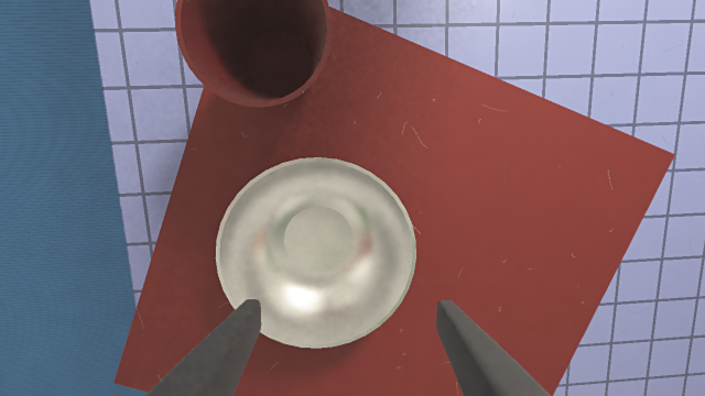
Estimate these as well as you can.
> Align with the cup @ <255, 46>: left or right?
left
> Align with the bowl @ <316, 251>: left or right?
left
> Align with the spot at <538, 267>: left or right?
right
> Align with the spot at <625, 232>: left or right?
right
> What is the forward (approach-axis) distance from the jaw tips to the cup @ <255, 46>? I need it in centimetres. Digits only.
16.2
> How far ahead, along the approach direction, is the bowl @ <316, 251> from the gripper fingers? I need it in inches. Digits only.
6.5
